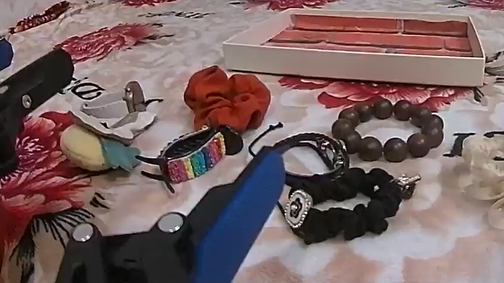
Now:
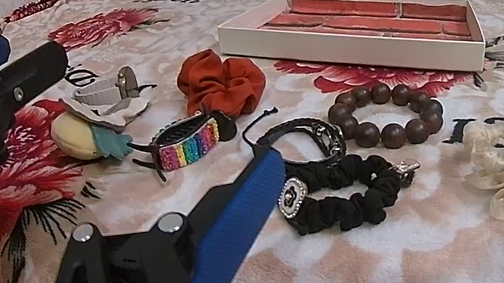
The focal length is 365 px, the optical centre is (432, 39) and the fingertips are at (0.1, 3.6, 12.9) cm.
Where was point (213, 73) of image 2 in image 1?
[219, 88]
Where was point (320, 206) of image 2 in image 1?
[324, 217]
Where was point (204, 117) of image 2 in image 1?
[211, 131]
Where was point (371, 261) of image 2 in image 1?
[374, 268]
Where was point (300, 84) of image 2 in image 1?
[304, 100]
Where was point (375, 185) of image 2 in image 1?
[377, 196]
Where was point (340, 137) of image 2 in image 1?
[343, 151]
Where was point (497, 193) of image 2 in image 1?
[495, 203]
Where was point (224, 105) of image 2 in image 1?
[231, 120]
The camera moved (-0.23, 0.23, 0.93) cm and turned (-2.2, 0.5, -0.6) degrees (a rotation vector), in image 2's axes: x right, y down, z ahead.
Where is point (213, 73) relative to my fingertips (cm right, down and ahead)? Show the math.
Same point in image 1: (219, 88)
Lens distortion: too large to triangulate
Depth by eye ≈ 28.2 cm
Right of the camera ≈ -19.6 cm
Down from the camera ≈ 3.0 cm
Offset = (right, down, depth) - fingertips = (-19.6, 3.0, 28.2) - (0.1, 3.6, 12.9) = (-19.7, -0.6, 15.3) cm
Between the fingers? no
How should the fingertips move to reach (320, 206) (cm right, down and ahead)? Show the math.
Same point in image 1: (324, 217)
Lens distortion: too large to triangulate
Depth by eye ≈ 16.1 cm
Right of the camera ≈ -5.6 cm
Down from the camera ≈ 8.3 cm
Offset = (right, down, depth) - fingertips = (-5.6, 8.3, 16.1) - (0.1, 3.6, 12.9) = (-5.7, 4.7, 3.2) cm
Between the fingers? no
